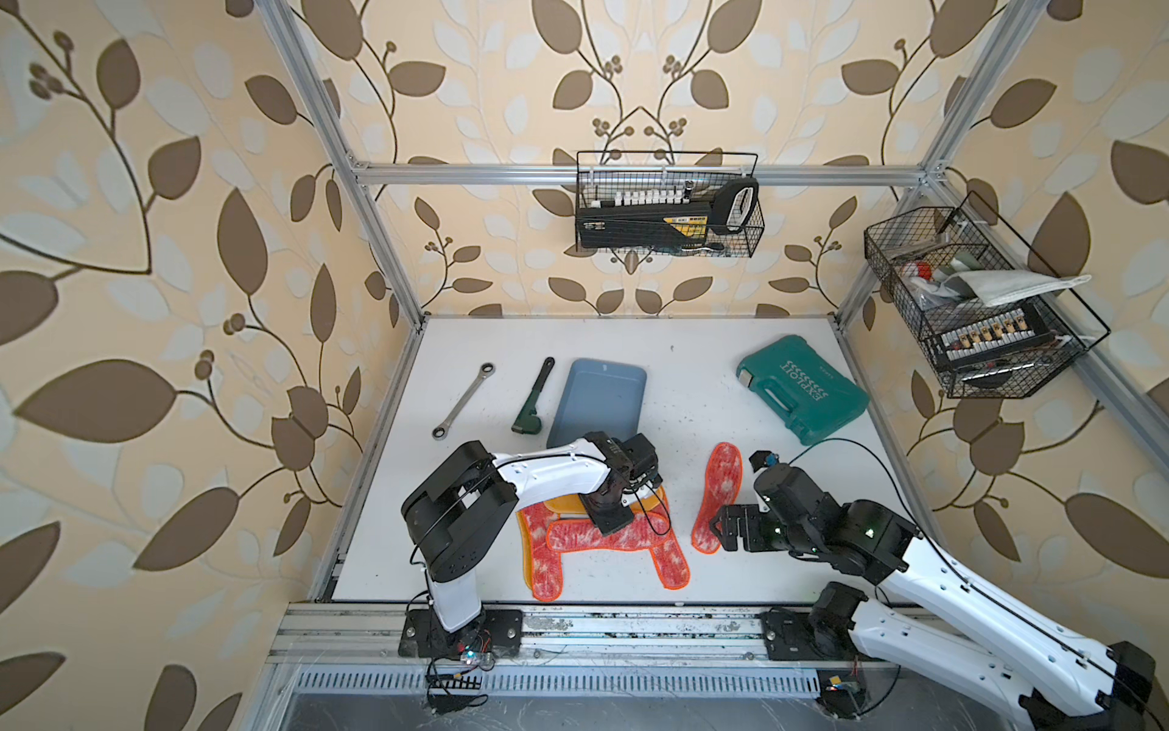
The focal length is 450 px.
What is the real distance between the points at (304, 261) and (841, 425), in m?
1.12
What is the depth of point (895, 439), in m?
1.05
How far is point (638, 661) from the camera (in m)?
0.73
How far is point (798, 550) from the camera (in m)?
0.61
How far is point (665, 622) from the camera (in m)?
0.77
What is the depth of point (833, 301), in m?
1.23
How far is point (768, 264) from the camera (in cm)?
112.4
